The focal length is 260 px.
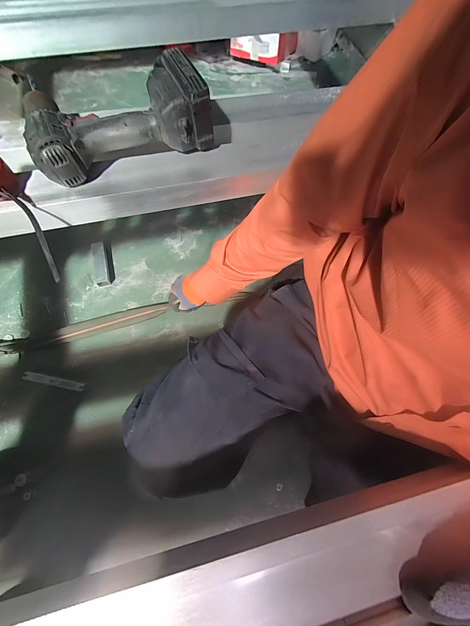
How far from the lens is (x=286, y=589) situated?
8.54 inches

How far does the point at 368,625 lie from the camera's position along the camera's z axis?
202mm

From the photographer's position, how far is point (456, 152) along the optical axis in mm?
140

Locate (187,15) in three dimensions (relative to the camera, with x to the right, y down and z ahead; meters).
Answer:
(-0.101, -0.630, 0.550)

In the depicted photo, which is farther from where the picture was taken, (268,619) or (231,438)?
(231,438)

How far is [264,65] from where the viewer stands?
4.936 ft

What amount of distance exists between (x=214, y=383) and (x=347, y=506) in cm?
18.1

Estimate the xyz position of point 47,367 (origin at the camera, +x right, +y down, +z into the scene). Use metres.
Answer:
(-0.572, 0.168, 0.795)

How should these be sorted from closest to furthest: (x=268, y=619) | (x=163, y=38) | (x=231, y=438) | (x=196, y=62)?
(x=268, y=619) < (x=231, y=438) < (x=163, y=38) < (x=196, y=62)

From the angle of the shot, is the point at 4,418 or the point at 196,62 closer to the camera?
the point at 4,418

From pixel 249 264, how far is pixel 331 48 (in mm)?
2079

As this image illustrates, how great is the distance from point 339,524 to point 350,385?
0.508 feet

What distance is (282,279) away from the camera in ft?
1.473

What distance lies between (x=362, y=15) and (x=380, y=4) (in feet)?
0.153

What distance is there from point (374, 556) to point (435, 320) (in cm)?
20.9

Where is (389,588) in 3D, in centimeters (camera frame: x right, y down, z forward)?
(13.0, 23.3, 21.9)

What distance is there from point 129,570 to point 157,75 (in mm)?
532

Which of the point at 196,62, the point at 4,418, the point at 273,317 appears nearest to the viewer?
the point at 273,317

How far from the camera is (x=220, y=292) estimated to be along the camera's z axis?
51.8cm

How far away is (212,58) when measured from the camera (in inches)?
60.21

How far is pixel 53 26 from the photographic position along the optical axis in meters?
0.518

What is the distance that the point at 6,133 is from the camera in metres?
0.381
